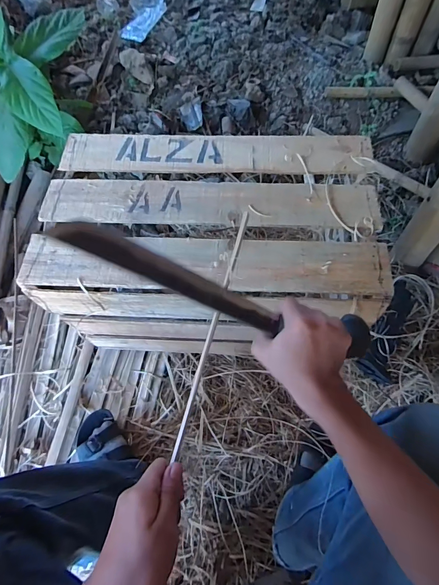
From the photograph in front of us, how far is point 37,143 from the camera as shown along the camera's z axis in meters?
1.105

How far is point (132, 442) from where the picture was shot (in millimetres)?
768

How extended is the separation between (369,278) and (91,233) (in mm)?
397

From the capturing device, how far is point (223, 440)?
0.732m

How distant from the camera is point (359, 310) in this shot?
1.691ft

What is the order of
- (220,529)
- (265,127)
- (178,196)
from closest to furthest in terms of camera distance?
1. (178,196)
2. (220,529)
3. (265,127)

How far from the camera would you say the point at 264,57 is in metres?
1.345

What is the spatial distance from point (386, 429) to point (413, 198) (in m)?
0.884

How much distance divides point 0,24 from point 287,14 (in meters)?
1.200

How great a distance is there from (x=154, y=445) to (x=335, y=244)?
1.893ft

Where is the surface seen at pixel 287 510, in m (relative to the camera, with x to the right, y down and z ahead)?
(0.124, 0.394, 0.609)

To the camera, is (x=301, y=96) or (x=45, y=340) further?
(x=301, y=96)

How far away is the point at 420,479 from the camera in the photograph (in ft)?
1.059

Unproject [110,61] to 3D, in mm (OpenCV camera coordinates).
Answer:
(-430, -909, 1322)

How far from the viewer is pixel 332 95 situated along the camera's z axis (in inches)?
48.84

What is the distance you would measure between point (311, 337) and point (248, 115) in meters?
1.122

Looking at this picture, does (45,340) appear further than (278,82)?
No

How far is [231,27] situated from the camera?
4.702ft

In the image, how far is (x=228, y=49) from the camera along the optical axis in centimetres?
135.5

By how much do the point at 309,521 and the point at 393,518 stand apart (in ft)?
0.863

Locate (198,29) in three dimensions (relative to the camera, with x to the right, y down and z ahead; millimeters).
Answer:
(-89, -1112, 1421)

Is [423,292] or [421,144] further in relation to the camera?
[421,144]

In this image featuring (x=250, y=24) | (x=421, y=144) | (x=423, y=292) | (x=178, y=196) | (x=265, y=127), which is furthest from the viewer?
(x=250, y=24)
